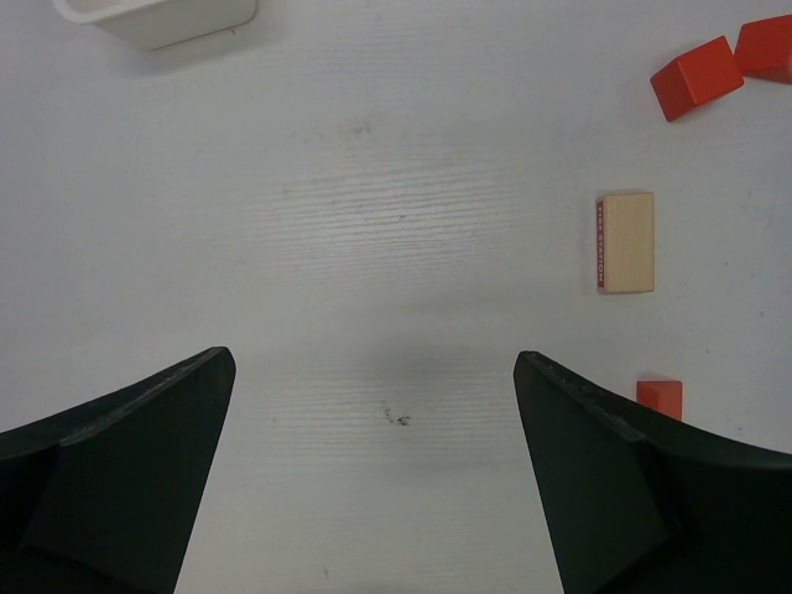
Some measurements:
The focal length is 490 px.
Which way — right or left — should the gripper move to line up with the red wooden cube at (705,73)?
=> right
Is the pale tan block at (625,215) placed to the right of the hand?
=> yes
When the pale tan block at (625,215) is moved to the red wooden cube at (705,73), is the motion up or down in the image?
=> up
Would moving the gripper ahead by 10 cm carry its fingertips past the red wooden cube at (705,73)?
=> no
